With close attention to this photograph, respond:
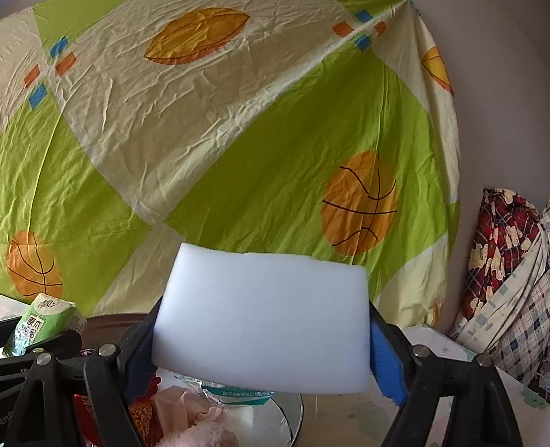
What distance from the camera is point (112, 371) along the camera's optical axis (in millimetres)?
54

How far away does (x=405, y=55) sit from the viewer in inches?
14.15

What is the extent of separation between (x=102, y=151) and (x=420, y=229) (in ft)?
1.671

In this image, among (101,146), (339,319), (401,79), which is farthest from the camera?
(401,79)

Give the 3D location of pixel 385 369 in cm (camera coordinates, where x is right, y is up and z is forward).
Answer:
(4.1, -5.2, 7.2)

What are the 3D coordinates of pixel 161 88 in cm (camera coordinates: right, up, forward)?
(-15.4, 18.9, 28.0)

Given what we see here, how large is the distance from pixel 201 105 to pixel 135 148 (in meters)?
0.106

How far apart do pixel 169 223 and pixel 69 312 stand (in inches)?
8.11

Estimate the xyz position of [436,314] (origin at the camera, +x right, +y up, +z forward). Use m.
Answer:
(0.316, -0.172, 0.382)

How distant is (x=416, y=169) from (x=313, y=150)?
0.188 meters

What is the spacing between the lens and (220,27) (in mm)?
286

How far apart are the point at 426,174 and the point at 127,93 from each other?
48.7cm

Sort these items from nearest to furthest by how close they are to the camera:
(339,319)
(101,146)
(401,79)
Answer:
(339,319) < (101,146) < (401,79)

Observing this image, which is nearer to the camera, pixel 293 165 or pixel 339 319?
pixel 339 319

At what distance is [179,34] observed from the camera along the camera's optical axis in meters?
0.274

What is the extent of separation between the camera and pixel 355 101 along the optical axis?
1.162 feet

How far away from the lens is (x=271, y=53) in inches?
12.23

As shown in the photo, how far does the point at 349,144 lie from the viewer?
36.1cm

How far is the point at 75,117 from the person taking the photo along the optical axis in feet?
0.823

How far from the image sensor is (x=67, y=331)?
112 millimetres

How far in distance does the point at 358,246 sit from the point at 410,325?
0.215m

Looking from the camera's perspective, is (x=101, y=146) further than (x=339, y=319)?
Yes

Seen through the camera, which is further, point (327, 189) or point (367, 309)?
point (327, 189)
